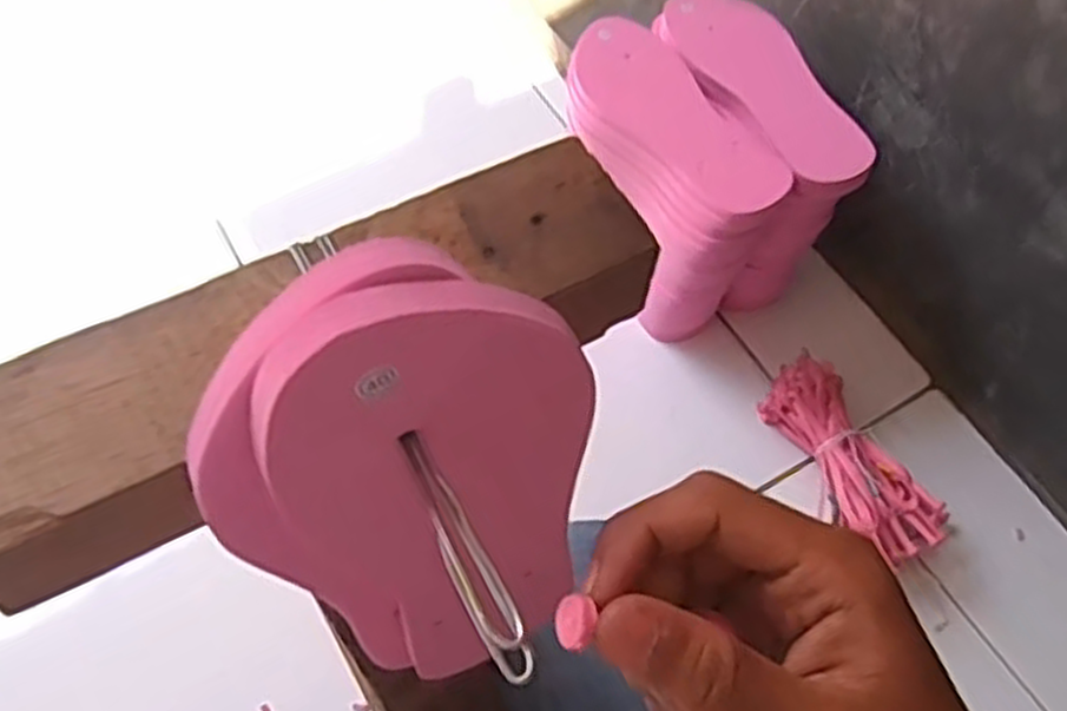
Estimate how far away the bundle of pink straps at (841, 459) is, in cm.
84.5
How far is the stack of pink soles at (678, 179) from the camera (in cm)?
88.0
